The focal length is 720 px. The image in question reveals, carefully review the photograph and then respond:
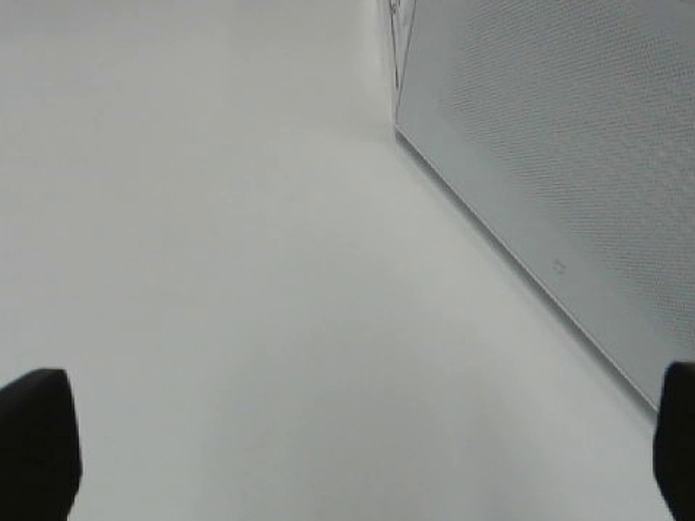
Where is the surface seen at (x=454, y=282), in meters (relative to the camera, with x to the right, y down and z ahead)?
(0.068, 0.014, 0.453)

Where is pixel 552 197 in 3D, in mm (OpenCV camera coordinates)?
(117, -36, 407)

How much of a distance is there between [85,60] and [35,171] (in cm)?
12.6

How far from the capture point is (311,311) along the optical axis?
0.429 meters

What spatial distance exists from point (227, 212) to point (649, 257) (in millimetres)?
259

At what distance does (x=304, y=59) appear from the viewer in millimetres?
590

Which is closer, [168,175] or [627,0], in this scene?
[627,0]

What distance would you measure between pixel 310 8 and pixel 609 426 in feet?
1.436

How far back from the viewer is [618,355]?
0.409 m

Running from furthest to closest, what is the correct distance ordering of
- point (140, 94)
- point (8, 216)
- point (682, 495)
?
point (140, 94)
point (8, 216)
point (682, 495)

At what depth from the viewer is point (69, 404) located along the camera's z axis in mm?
121

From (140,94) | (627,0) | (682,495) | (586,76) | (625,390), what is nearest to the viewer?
(682,495)

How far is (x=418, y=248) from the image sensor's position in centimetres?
46.8

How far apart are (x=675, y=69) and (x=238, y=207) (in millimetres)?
278

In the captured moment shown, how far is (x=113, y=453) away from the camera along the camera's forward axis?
365mm

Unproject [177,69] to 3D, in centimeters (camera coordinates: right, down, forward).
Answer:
(-13.4, -15.1, 56.7)

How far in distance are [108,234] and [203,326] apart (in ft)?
0.308

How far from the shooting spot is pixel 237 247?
17.97 inches

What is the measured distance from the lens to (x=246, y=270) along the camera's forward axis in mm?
445

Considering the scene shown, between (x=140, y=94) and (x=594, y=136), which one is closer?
(x=594, y=136)

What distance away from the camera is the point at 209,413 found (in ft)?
1.254

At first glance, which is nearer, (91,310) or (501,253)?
(91,310)

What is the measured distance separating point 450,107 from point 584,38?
5.05 inches
